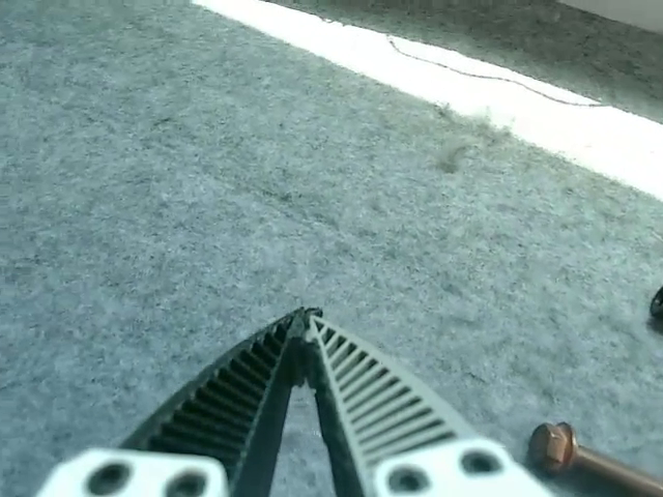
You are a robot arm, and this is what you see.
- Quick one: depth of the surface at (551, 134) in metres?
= 0.289
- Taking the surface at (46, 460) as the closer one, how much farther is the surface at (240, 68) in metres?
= 0.135
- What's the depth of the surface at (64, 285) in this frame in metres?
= 0.209
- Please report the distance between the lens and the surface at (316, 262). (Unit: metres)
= 0.224
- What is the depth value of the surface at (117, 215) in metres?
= 0.232
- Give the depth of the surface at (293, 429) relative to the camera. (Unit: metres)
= 0.180
